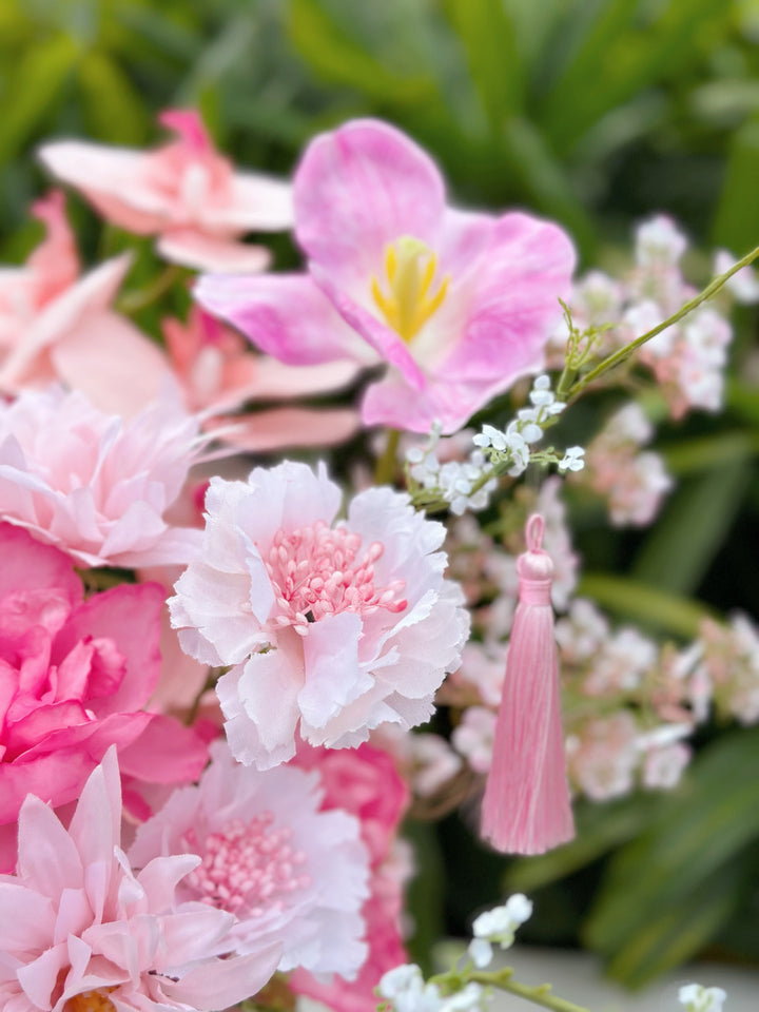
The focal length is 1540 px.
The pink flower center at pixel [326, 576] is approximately 30 millimetres in width.
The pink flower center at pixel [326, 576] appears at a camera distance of 326 millimetres.
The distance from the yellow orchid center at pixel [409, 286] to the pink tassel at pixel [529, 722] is 116 millimetres.
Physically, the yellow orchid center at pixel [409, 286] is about 27 millimetres in length.
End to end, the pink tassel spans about 77 millimetres.
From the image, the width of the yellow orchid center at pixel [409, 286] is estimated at 19 millimetres.
